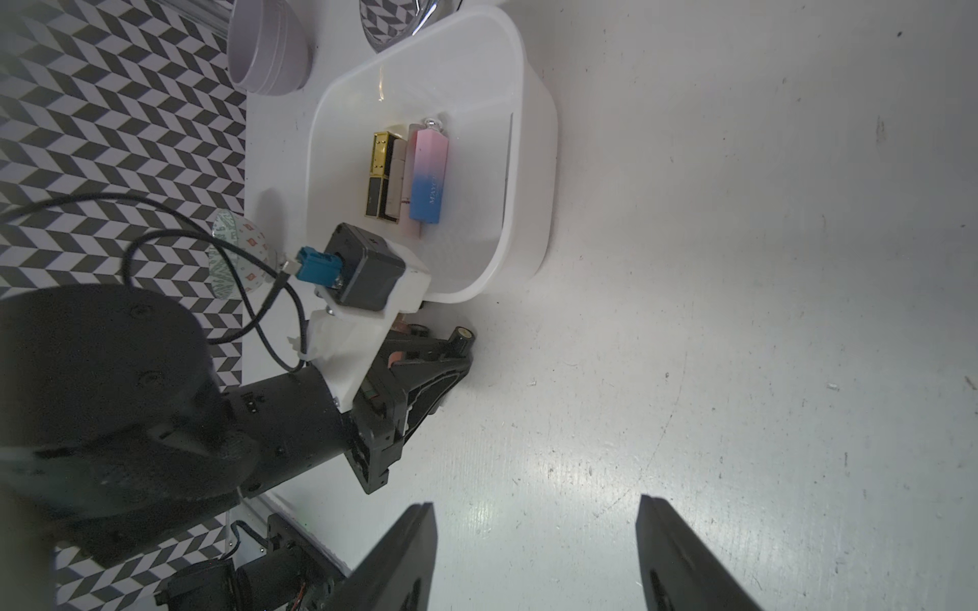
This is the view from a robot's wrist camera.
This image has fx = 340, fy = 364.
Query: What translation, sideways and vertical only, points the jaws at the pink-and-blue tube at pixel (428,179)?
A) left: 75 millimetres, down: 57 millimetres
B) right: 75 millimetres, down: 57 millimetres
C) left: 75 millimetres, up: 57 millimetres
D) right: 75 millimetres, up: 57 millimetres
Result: C)
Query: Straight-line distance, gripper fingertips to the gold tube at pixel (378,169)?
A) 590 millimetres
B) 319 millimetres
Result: B)
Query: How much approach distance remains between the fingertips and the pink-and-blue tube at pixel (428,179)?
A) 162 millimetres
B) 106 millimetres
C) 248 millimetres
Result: C)
